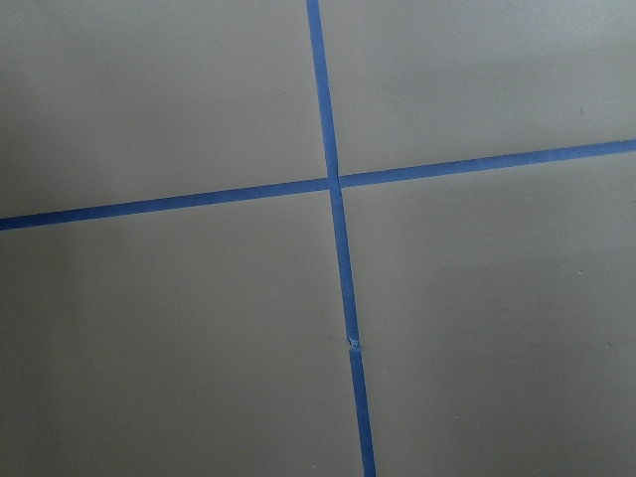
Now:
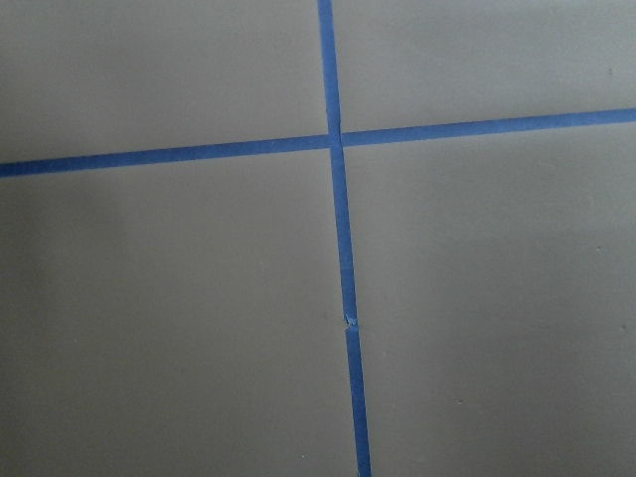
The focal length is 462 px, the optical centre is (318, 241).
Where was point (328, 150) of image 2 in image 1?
[328, 191]
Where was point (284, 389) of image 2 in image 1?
[296, 405]
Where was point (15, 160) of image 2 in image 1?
[62, 209]
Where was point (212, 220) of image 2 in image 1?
[228, 255]
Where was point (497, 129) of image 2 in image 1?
[479, 167]
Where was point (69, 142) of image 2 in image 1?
[106, 193]
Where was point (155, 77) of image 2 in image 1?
[178, 134]
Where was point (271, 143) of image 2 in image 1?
[278, 187]
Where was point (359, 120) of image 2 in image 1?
[354, 164]
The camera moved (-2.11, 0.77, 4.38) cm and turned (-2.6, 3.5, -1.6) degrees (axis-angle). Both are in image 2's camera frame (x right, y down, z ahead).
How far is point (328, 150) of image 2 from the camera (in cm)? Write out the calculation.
Same point in image 1: (328, 191)
Lens distortion: small
With the camera's turn undone = (328, 191) rotated by (2.6, -3.5, 1.6) degrees = (301, 170)
Parallax in x = 301 - 328 = -27 px
Pixels from centre = 301 - 318 = -17 px
Depth = (focal length * move right - pixels from centre * move ahead) / parallax = (462 * (-2.11) - (-17) * 4.38) / (-27) = (-974.82 - (-74.46)) / (-27) = -900.36 / (-27) = 33.3 cm
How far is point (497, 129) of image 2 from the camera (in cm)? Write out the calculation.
Same point in image 1: (479, 167)
Lens distortion: small
With the camera's turn undone = (479, 167) rotated by (2.6, -3.5, 1.6) degrees = (451, 151)
Parallax in x = 451 - 497 = -46 px
Pixels from centre = 451 - 318 = 133 px
Depth = (focal length * move right - pixels from centre * move ahead) / parallax = (462 * (-2.11) - 133 * 4.38) / (-46) = (-974.82 - 582.54) / (-46) = -1557.36 / (-46) = 33.9 cm
